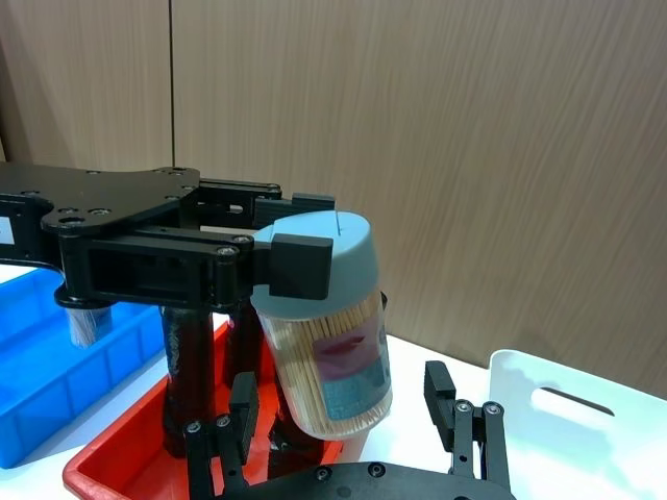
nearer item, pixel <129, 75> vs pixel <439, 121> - Pixel <439, 121>
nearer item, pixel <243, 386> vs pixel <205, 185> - Pixel <243, 386>
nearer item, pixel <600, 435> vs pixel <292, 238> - Pixel <292, 238>
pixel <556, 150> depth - 44.7 cm
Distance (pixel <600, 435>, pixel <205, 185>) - 46.1 cm
